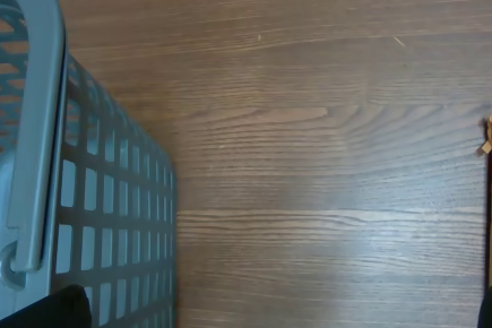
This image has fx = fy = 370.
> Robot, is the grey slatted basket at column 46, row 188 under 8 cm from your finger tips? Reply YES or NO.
NO
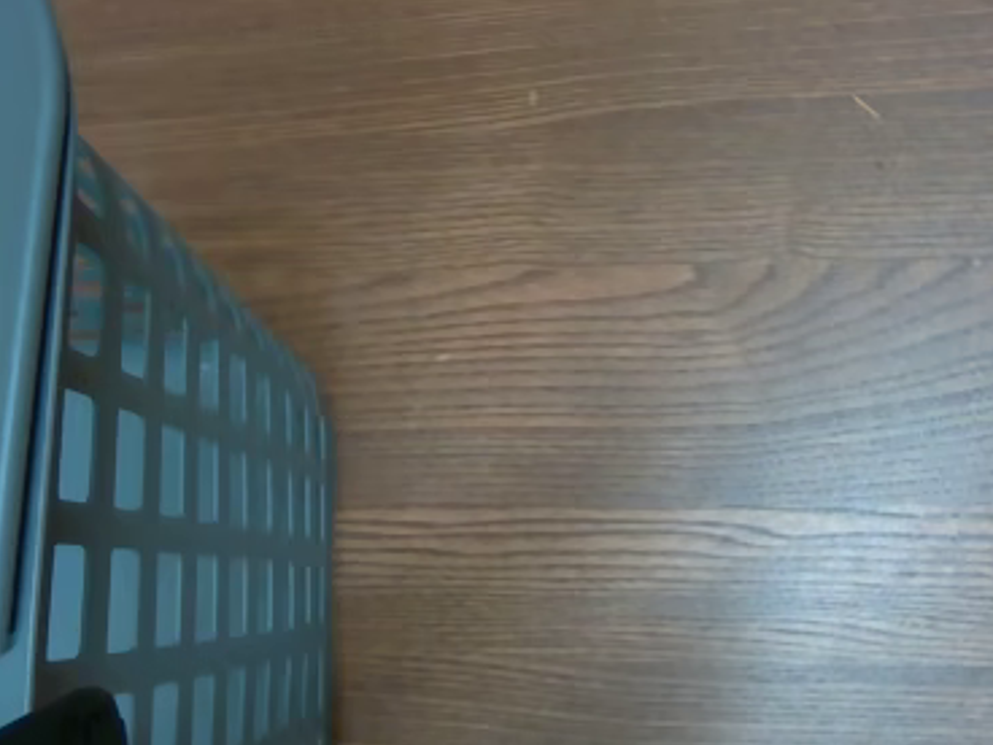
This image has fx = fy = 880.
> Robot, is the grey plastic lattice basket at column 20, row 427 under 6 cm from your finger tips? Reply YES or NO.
NO
